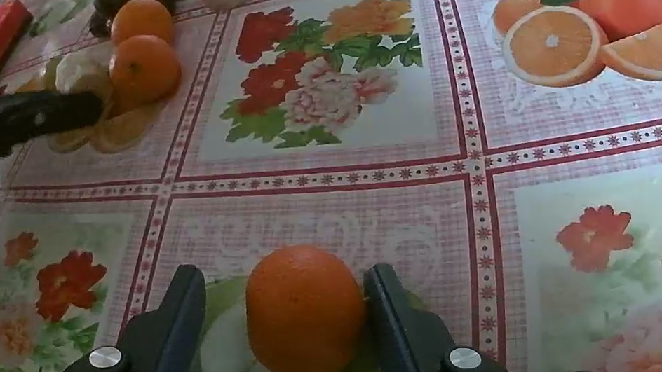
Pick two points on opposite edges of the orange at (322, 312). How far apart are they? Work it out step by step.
Real span ≈ 3.0 cm
Endpoints: (247, 312), (365, 312)
Apparent span = 365 - 247 = 118 px
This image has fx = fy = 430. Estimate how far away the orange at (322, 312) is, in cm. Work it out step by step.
Distance from the camera = focal length · real span / apparent span = 430 · 3.0 / 118 = 10.9 cm
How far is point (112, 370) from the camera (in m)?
0.07
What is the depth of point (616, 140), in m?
0.11
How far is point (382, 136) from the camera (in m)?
0.15
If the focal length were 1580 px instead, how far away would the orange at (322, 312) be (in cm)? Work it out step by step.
Distance from the camera = focal length · real span / apparent span = 1580 · 3.0 / 118 = 40.2 cm
